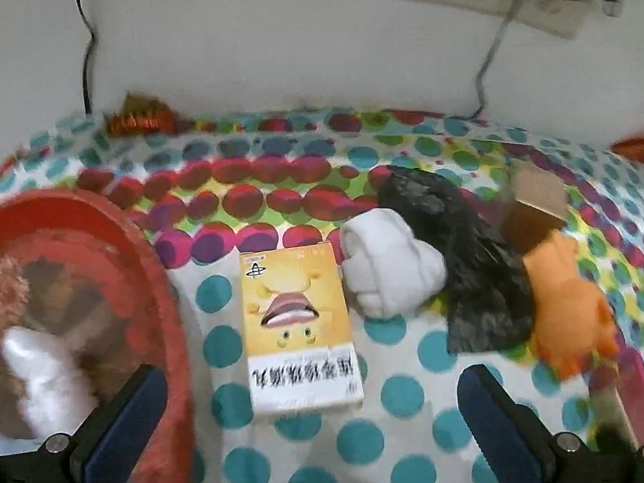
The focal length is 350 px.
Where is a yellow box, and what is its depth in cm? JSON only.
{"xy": [302, 362], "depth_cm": 15.5}
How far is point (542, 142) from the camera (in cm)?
28.4
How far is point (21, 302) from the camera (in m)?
0.200
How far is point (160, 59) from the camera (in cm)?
24.7
